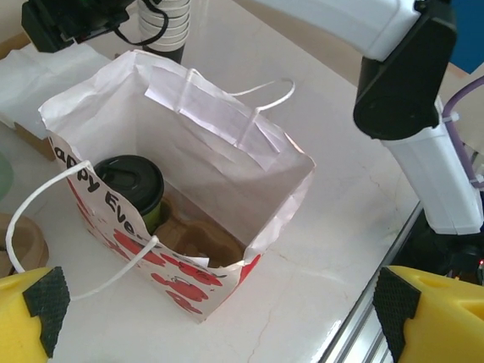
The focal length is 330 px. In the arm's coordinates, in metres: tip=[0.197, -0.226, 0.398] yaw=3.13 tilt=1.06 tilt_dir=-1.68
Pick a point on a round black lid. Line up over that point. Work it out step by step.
Round black lid: at (131, 176)
Going straight down, the gripper lands: below the image
Error right in the image ≈ -0.062 m
Error up in the image ≈ 0.183 m
Image right, in the arm's axes = (cos(yaw), sin(yaw)) = (cos(3.13), sin(3.13)) = (-1.000, 0.012)
Image up, in the arm's axes = (-sin(yaw), cos(yaw)) = (-0.012, -1.000)
Move = error right × image right + error up × image up = -0.062 × (-1.000, 0.012) + 0.183 × (-0.012, -1.000) = (0.060, -0.184) m
Target = tip + move = (0.197, -0.226) + (0.060, -0.184) = (0.257, -0.410) m
Distance to move = √(0.060² + (-0.184)²) = 0.194 m
Lined up before moving (within 0.02 m)? 0.194 ≥ 0.02, so no
